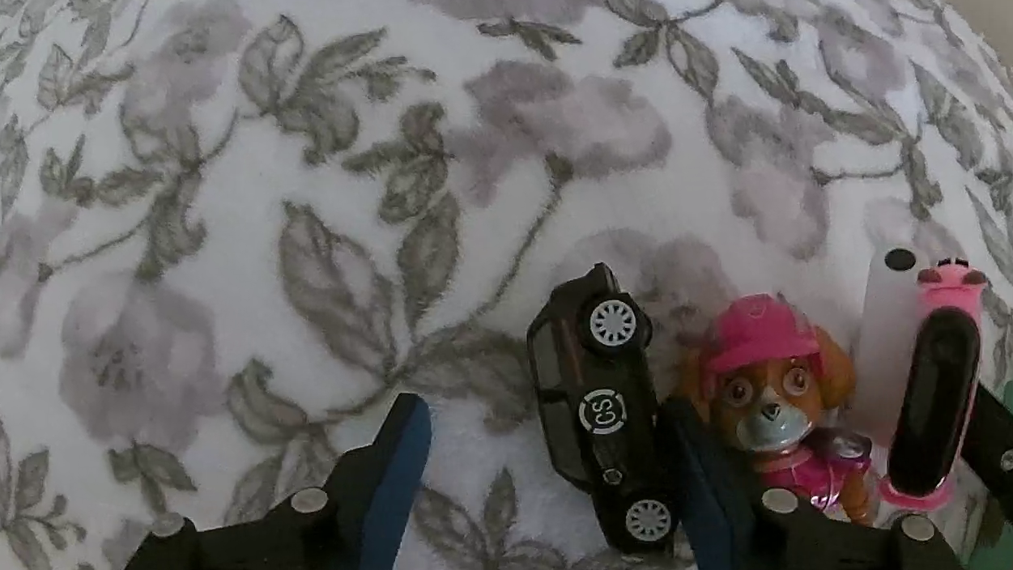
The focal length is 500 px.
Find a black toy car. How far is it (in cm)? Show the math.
Position in the image: (588, 342)
Edges: (542, 420), (656, 403)
Apparent size = √((656 - 542)² + (420 - 403)²) = 115 px
True size ≈ 2.5 cm
Distance = focal length × true size / apparent size = 500 × 2.5 / 115 = 10.9 cm
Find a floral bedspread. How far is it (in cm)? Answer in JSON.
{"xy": [264, 147], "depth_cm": 14.2}
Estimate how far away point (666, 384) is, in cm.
13.5
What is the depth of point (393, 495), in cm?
8.6
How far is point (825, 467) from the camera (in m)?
0.109
